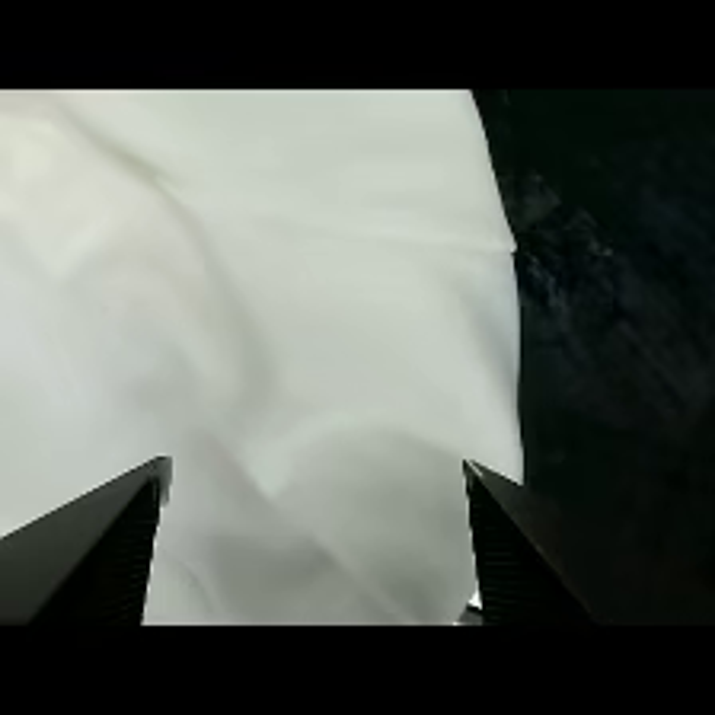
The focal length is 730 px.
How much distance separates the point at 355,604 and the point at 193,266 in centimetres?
15.1

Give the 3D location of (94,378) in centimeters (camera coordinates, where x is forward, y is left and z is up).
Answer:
(29.1, 8.6, 0.8)

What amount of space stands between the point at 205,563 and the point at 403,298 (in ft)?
0.468

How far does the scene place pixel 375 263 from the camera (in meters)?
0.248

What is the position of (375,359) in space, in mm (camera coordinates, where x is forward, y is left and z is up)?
(259, -23, 14)

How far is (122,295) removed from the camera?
275 mm

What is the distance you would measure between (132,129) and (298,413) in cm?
11.6

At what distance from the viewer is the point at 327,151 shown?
9.38 inches

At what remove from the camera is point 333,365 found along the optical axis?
0.867ft

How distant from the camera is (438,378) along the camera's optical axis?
25.6 cm

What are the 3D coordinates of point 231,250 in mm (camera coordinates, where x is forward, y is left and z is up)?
(259, 28, 52)

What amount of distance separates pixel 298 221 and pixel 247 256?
0.023m

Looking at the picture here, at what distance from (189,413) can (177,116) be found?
10.8cm

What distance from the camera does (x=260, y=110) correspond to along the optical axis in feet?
0.787

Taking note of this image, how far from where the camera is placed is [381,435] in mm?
270

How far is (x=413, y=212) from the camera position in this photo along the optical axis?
0.239 metres

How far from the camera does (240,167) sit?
248 millimetres

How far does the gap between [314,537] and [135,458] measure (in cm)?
8.0
